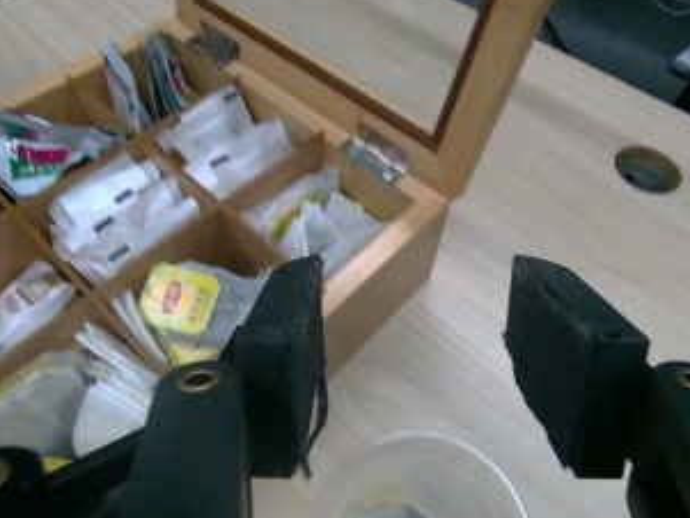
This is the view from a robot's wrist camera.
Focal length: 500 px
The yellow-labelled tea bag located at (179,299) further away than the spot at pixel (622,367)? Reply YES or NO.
YES

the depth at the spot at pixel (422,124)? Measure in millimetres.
252 mm

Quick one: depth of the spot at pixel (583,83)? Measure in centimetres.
42 cm

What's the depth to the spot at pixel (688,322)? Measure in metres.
0.29 m

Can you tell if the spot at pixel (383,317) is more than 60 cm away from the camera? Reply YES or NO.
NO

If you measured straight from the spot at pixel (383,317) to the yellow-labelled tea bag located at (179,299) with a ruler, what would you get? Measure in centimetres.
11 cm

